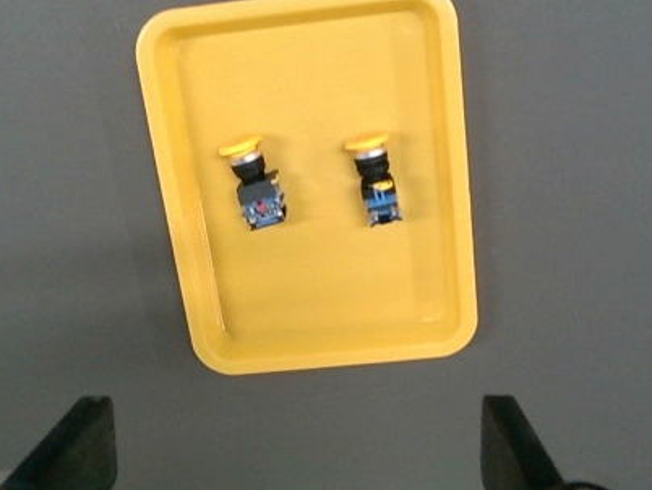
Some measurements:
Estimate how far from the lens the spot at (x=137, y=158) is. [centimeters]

57.1 cm, roughly.

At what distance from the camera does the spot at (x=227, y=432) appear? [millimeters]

It's 663 mm away.

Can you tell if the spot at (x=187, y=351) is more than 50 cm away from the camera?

Yes.

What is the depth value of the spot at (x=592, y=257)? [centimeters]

About 57.8 cm.

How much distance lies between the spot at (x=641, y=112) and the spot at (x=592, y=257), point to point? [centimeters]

It comes to 13.6 cm.

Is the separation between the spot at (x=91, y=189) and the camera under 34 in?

Yes.

